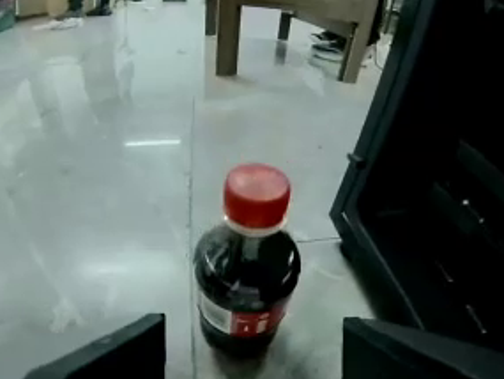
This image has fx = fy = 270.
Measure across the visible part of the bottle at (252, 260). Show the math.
Actual size ≈ 6.4 cm
Endpoints: (195, 260), (299, 260)
Size in pixels = 299 - 195 = 104 px
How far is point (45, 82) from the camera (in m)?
0.636
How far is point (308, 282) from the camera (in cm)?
26.3
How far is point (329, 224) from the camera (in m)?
0.328
